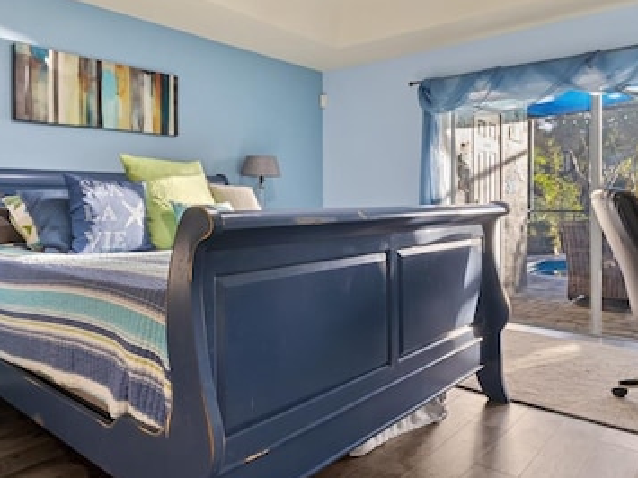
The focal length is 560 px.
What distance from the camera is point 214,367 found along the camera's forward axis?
4.25ft

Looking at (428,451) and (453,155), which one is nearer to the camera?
(428,451)

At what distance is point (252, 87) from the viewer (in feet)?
15.8

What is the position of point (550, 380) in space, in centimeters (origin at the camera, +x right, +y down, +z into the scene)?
(129, 80, 324)

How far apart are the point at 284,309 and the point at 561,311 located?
4.20 meters

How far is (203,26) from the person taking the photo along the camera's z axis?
13.5 feet

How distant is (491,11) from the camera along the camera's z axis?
164 inches

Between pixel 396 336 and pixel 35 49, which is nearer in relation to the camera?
pixel 396 336

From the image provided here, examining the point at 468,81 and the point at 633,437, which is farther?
the point at 468,81

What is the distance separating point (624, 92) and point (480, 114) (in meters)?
1.26

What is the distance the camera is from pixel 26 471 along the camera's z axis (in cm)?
194

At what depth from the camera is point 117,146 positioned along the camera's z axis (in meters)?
3.68

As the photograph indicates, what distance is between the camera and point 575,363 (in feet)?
11.8

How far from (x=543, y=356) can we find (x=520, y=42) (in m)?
2.42

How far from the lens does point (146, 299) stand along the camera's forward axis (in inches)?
54.8

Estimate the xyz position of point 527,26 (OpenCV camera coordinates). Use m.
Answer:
(1.50, -1.54, 4.47)

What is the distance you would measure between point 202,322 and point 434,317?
50.6 inches

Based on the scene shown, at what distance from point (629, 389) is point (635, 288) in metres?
0.60

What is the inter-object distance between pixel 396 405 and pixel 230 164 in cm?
302

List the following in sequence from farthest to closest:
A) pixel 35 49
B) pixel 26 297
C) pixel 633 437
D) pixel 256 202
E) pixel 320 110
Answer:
pixel 320 110, pixel 256 202, pixel 35 49, pixel 633 437, pixel 26 297

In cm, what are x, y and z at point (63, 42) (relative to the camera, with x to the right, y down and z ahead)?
(-156, -119, 338)

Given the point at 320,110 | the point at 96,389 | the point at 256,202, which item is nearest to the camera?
the point at 96,389

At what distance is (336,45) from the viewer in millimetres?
4874
